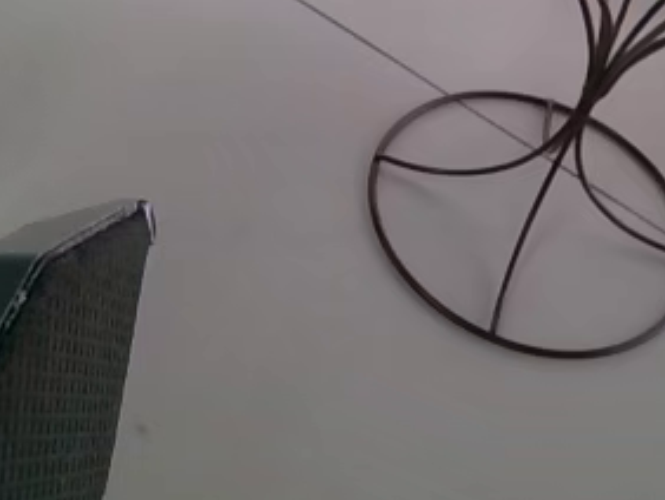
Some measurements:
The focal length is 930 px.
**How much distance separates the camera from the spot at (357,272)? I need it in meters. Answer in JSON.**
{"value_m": 0.330}

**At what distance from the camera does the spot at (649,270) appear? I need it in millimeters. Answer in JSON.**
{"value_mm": 360}

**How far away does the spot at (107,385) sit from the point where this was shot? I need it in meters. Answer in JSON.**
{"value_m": 0.090}

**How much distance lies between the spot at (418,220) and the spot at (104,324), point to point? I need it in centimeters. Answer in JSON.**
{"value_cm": 27.1}

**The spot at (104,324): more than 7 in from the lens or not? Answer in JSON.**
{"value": false}

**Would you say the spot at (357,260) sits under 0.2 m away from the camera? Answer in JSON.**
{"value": false}

